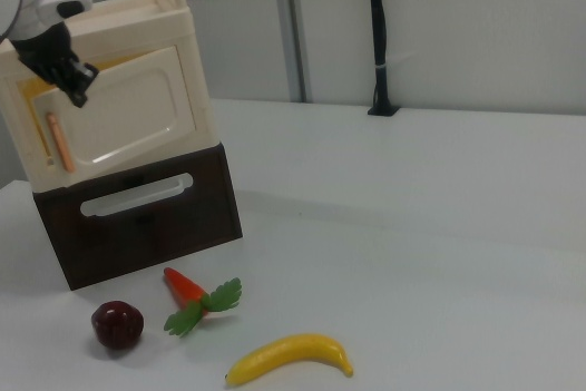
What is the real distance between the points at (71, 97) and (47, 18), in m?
0.18
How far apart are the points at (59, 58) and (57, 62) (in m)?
0.02
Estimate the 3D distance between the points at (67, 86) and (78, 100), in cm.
5.0
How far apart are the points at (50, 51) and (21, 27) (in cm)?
6.0
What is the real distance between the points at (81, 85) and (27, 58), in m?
0.08
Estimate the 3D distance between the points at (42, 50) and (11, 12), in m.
0.13
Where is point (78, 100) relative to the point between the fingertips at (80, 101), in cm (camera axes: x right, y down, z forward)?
0.3, 0.2, -1.8
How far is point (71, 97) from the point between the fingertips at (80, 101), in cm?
2.9
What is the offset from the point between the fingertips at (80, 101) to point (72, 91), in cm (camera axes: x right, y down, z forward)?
0.5, -0.4, -4.9
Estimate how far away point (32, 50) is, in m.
0.89
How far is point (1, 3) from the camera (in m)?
0.75
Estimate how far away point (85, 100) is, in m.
1.04
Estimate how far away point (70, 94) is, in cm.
101.0
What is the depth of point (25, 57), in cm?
90.8
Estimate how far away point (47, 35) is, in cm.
88.2
